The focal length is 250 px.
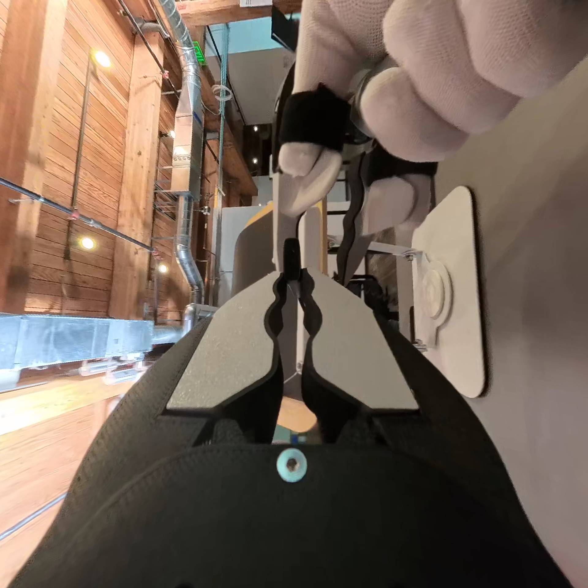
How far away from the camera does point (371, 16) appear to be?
94 millimetres

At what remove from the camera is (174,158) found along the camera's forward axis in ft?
11.180

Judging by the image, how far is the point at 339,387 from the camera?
68mm

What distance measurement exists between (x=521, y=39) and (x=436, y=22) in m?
0.025

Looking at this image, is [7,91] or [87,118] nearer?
[7,91]

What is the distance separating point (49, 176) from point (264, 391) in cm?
345.3

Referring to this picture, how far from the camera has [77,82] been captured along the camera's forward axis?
2.630 metres

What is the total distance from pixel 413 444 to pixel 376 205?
139 millimetres

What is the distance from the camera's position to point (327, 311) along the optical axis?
9.6cm

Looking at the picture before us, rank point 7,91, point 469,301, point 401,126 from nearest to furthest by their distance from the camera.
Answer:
point 401,126 < point 469,301 < point 7,91

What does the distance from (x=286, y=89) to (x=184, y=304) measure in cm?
447.1

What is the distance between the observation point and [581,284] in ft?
0.488

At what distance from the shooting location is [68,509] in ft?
0.153

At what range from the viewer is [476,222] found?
24.8cm

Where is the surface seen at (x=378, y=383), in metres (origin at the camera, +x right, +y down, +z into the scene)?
(0.024, 0.025, 0.069)

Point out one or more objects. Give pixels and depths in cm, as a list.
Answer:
- black plug [292,256]: 12.4 cm

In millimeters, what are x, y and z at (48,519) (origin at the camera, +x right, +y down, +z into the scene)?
(-2304, 2112, 2313)

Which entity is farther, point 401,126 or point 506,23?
point 401,126
